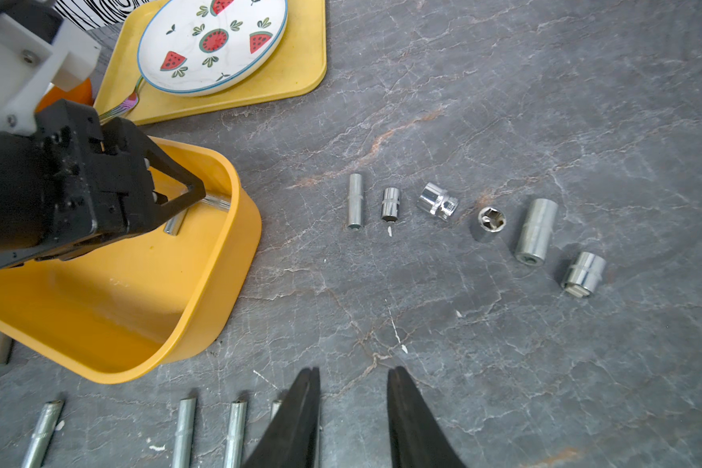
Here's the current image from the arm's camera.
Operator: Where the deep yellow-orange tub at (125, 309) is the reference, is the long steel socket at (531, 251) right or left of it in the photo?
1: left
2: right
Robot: 2
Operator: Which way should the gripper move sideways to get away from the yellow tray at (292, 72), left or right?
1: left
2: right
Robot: 2
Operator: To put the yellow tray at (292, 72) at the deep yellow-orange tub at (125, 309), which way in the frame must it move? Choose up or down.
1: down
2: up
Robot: 1
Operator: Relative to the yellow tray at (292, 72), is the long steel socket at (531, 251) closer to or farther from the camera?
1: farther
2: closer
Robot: 2
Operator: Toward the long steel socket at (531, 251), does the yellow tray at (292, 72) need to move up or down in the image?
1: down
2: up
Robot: 1
